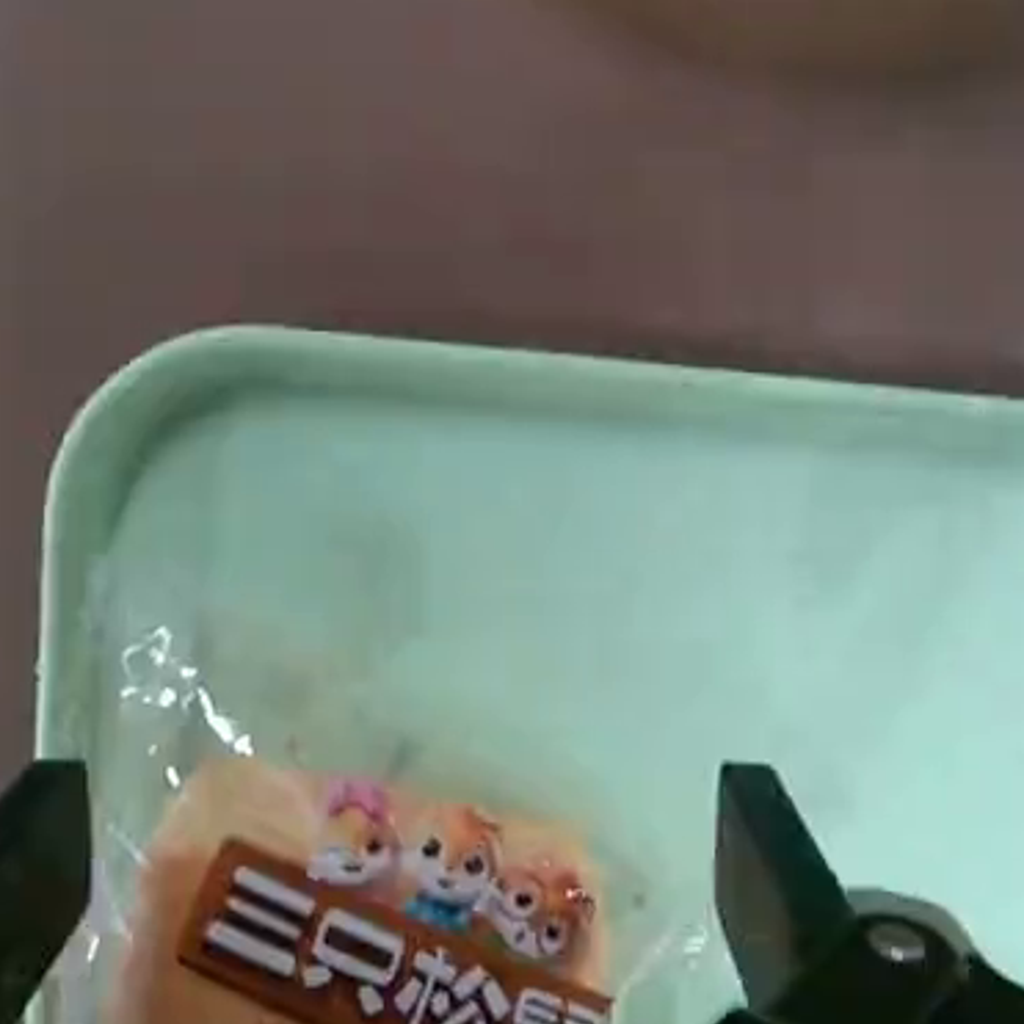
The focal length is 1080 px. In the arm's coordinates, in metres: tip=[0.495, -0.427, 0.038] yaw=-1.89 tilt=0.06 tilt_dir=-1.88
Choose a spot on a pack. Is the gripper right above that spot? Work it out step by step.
Pack: at (393, 939)
Going straight down, the gripper lands at: (409, 779)
Gap right in the picture ≈ -0.003 m
Gap up in the picture ≈ -0.017 m
Picture right, in the arm's axes = (cos(yaw), sin(yaw)) = (cos(-1.89), sin(-1.89)) = (-0.314, -0.949)
Picture up, in the arm's axes = (-sin(yaw), cos(yaw)) = (0.949, -0.314)
Move = gap right × picture right + gap up × picture up = -0.003 × (-0.314, -0.949) + (-0.017) × (0.949, -0.314) = (-0.015, 0.008) m
Goal = tip + move = (0.495, -0.427) + (-0.015, 0.008) = (0.480, -0.419) m
Distance to move = √((-0.015)² + 0.008²) = 0.017 m
Lined up (within 0.02 m)? 0.017 < 0.02, so yes
